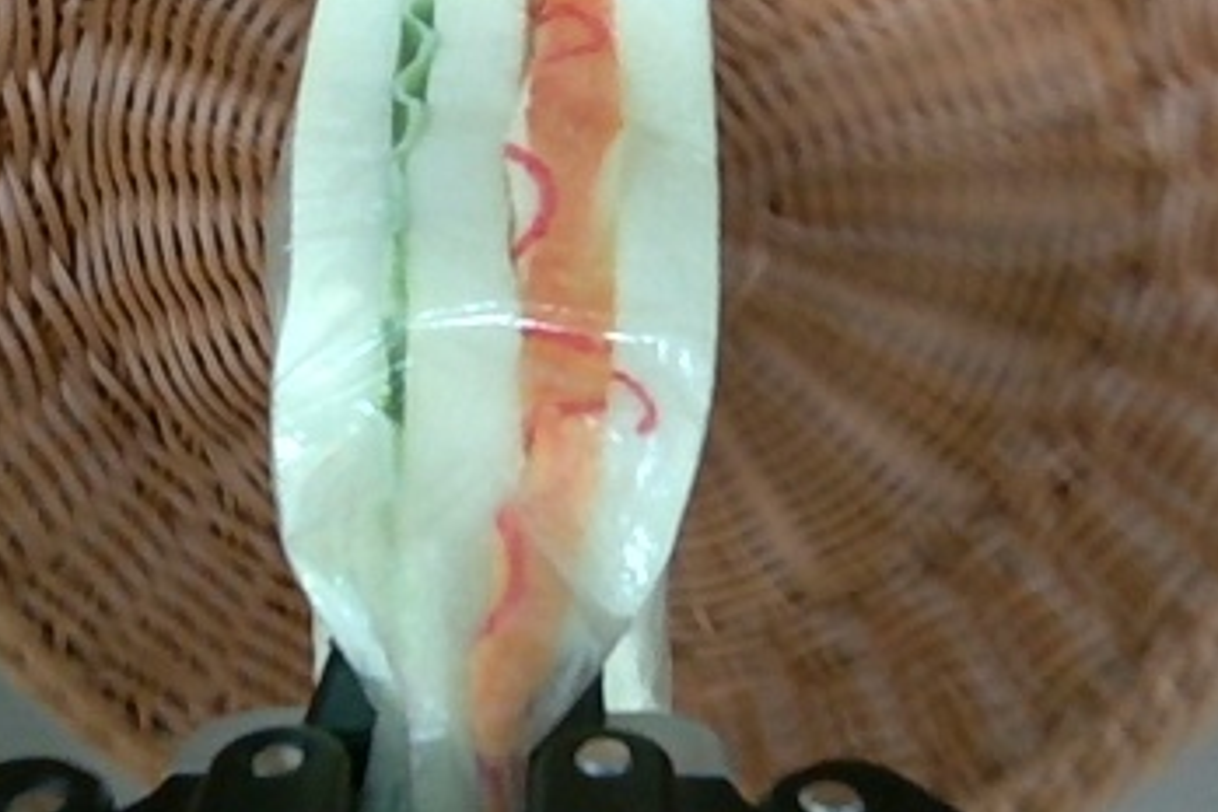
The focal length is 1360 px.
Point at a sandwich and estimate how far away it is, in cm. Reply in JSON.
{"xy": [495, 379], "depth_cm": 15.6}
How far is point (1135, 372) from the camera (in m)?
0.258
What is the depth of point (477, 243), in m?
0.164
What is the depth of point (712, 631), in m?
0.294
